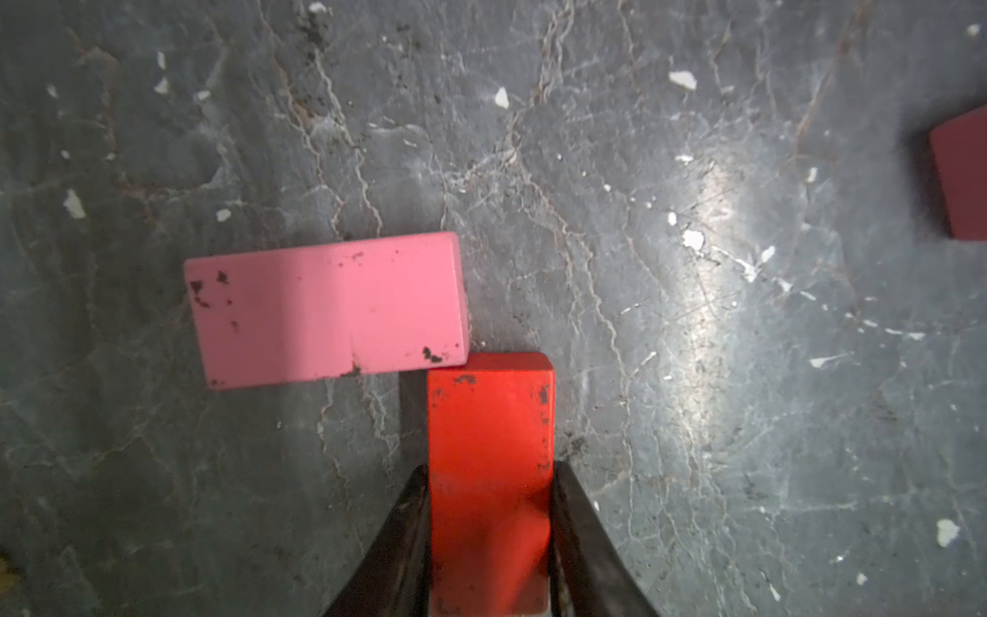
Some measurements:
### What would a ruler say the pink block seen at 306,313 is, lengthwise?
5.8 cm.

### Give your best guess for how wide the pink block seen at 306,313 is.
2.6 cm.

